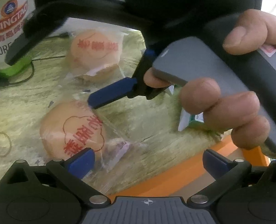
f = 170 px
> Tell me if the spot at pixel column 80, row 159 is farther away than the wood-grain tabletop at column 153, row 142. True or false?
false
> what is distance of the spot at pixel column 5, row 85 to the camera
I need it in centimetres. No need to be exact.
roughly 18 cm
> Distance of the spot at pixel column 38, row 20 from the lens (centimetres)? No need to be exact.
roughly 7 cm
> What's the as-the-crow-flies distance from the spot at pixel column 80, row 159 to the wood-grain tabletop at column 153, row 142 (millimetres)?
roughly 150 mm
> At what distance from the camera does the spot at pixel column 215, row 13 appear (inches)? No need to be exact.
roughly 3 in
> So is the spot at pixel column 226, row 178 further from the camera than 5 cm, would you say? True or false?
true
